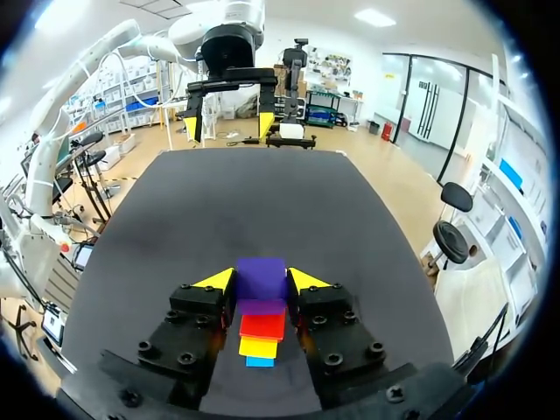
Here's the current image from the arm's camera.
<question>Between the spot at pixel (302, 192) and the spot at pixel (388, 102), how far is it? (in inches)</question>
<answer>185.1</answer>
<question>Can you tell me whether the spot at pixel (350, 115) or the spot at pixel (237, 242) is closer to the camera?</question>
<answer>spot at pixel (237, 242)</answer>
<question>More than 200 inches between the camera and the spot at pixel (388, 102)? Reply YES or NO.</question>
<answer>NO</answer>
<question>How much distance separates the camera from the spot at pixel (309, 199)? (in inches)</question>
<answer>16.2</answer>
